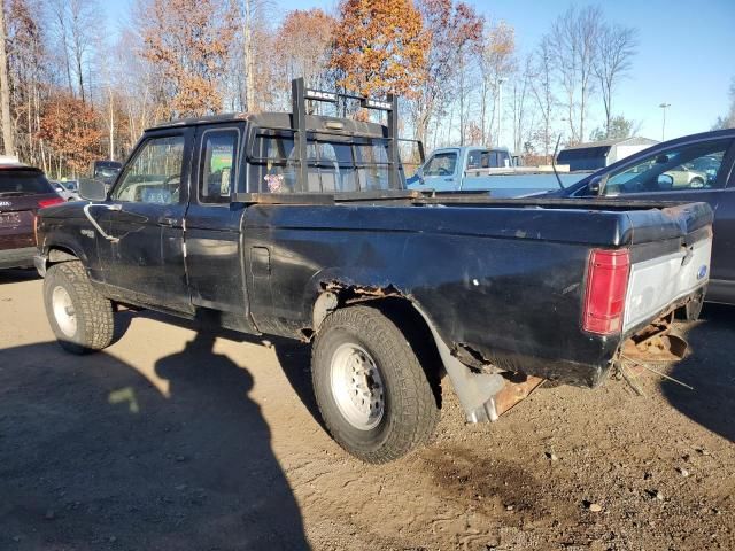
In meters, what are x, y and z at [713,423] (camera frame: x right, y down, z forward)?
(2.24, 0.95, 3.65)

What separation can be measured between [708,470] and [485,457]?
47.4 inches

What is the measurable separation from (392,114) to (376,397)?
2.59m

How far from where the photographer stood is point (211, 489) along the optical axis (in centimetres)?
304

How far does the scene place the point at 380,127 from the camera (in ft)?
16.2

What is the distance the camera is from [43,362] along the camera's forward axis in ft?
17.0

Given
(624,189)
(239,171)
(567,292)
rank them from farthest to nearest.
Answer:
1. (624,189)
2. (239,171)
3. (567,292)

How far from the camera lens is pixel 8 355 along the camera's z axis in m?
5.37

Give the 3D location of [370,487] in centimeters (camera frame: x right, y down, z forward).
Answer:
(2, 115, 305)

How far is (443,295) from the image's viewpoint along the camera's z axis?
9.01 feet

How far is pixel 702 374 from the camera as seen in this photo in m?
4.38

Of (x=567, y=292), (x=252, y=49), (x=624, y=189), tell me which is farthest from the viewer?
(x=252, y=49)

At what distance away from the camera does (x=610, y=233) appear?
7.43ft

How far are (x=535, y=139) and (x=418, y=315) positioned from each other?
4111cm

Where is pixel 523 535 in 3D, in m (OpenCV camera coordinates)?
(0.72, 1.20, 2.60)

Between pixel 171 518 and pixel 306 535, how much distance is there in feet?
2.29

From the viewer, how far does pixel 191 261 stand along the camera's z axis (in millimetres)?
3998

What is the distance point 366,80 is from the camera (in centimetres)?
2828

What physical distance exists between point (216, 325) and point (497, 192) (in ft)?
25.5

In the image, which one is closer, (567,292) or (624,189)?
(567,292)

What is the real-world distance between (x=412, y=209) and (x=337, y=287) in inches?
26.0

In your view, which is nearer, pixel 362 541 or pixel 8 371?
pixel 362 541

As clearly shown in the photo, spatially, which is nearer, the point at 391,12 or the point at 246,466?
the point at 246,466
